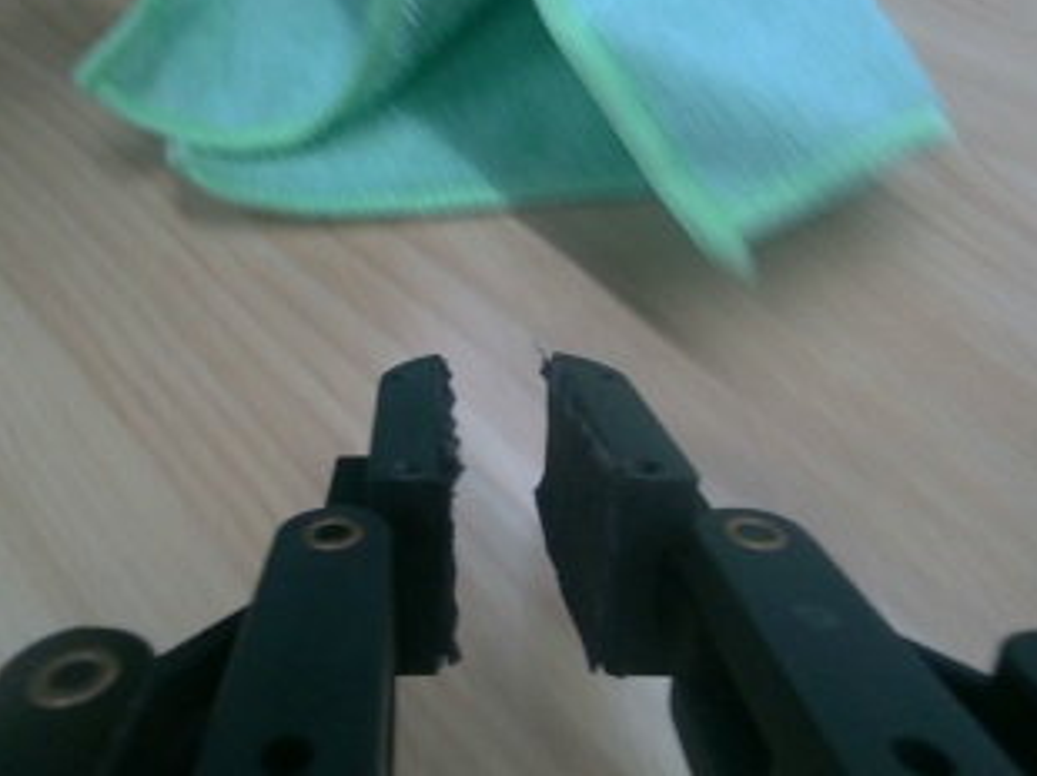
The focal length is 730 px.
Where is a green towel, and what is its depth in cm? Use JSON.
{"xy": [379, 95], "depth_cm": 18.3}
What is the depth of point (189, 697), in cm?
6.1
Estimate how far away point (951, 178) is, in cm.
15.9
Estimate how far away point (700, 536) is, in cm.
6.9
